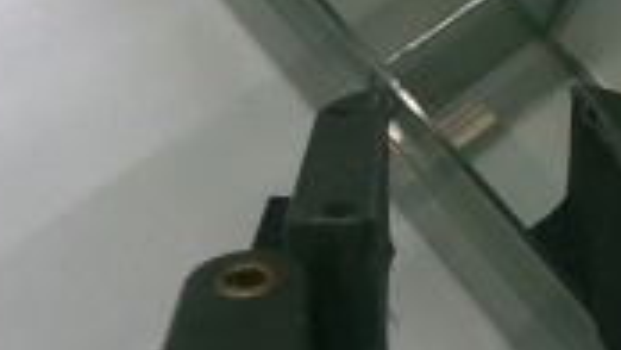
The camera is separated from the spot at [483, 123] by 14.5 cm.
The distance between the lens and the spot at [73, 312] is 13.5 cm.
The camera sees the spot at [219, 8] at a depth of 15.4 cm.
In the real scene, the spot at [483, 123] and the spot at [219, 8] are separated by 5.6 cm, point to point.
When the spot at [130, 187] and the spot at [426, 151] are compared by camera distance, the farther is the spot at [130, 187].
The camera is separated from the spot at [226, 30] by 15.2 cm.
The spot at [426, 151] lies at a distance from the spot at [497, 69] of about 6.1 cm.
